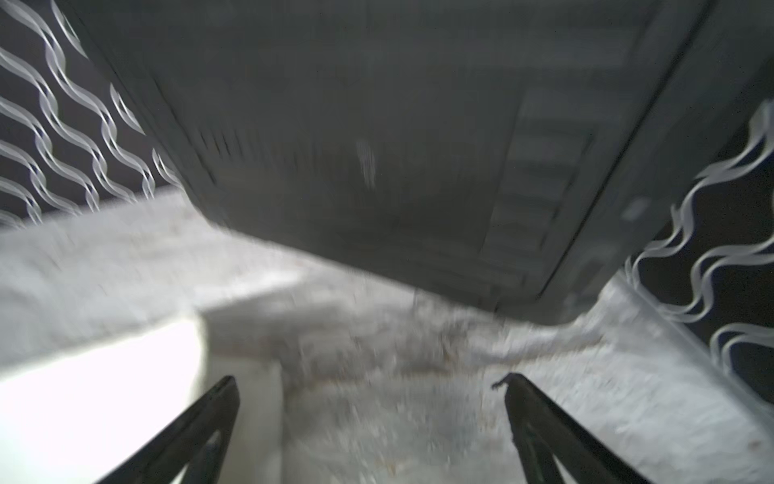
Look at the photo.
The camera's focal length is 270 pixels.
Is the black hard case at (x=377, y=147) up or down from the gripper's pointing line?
up
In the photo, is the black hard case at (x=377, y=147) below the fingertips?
no
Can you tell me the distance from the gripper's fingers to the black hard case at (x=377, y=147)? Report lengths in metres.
0.115 metres
